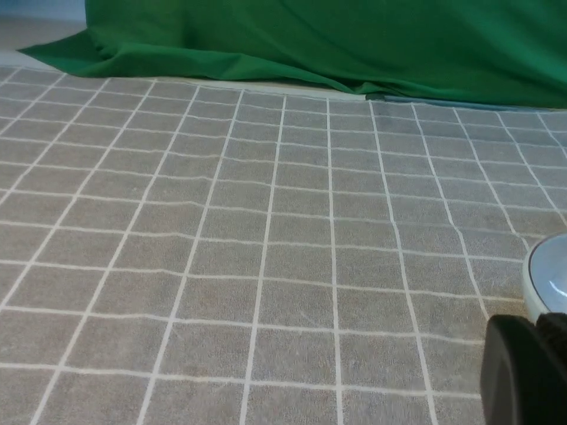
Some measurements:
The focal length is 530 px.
1. When you look at this picture and think about how far things are from the camera, which would you say is nearer, point <517, 20> or point <307, 296>? Reply in plain English.
Of point <517, 20> and point <307, 296>, the lower depth value goes to point <307, 296>.
2. Compute the norm of the vector from point <147, 384> to point <517, 20>. Use millimeters. Reply in plain English.
A string stretched from point <147, 384> to point <517, 20> would measure 533 mm.
3. Depth to point <237, 192>, please. Use millimeters. Reply in plain English.
The distance between the lens and point <237, 192> is 425 mm.
4. Point <237, 192> to point <307, 296>, how far? Use millimeters. Reply in plain English.
The actual distance between point <237, 192> and point <307, 296> is close to 124 mm.
5. What distance is there between point <369, 26> and point <335, 100>? Use millimeters. Reply in plain English.
The distance of point <369, 26> from point <335, 100> is about 90 mm.
6. Depth estimate for point <450, 325>, please. Use millimeters. Reply in plain English.
From the lens, point <450, 325> is about 323 mm away.
7. quick check: point <335, 100> or point <147, 384> closer to cam? Reply in plain English.
Comparing point <335, 100> and point <147, 384>, the smaller distance from the camera belongs to point <147, 384>.
